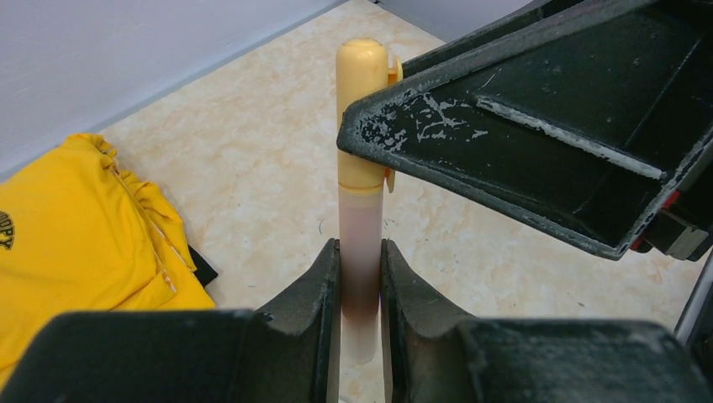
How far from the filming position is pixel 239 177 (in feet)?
1.56

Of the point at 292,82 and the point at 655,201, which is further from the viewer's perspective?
the point at 292,82

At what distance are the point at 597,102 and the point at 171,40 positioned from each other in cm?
61.8

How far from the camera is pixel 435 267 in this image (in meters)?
0.42

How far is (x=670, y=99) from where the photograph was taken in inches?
3.45

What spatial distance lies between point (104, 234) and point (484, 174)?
41.9 cm

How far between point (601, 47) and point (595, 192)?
0.126 feet

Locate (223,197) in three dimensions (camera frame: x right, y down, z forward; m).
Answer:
(-0.176, -0.005, 0.460)

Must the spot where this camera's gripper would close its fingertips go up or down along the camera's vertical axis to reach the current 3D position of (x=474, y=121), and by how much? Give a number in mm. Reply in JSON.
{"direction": "up", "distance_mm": 40}

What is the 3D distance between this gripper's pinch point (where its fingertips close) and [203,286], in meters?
0.30

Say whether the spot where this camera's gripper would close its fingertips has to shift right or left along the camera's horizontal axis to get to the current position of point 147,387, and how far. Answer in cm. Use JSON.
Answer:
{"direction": "left", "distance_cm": 1.8}

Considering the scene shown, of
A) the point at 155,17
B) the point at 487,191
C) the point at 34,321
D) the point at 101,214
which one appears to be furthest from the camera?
the point at 155,17

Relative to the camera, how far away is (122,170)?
1.489ft

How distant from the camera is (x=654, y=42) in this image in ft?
0.28

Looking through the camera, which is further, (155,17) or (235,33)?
(235,33)

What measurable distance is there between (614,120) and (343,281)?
0.304 feet

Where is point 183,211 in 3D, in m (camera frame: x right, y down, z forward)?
(-0.220, 0.012, 0.446)

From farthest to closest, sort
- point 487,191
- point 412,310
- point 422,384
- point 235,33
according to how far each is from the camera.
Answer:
point 235,33 → point 487,191 → point 412,310 → point 422,384

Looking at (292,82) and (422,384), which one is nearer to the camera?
(422,384)

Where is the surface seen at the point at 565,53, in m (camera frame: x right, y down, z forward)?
(0.049, -0.036, 0.086)

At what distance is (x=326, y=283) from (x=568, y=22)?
0.278 feet

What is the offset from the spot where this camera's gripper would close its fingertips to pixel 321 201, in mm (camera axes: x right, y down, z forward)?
(-51, -20, 312)

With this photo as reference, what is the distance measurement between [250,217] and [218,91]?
24.4 cm

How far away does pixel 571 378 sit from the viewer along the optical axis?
0.03 m

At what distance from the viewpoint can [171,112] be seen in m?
0.54

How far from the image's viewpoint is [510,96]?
91 millimetres

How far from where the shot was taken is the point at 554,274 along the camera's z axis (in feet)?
1.37
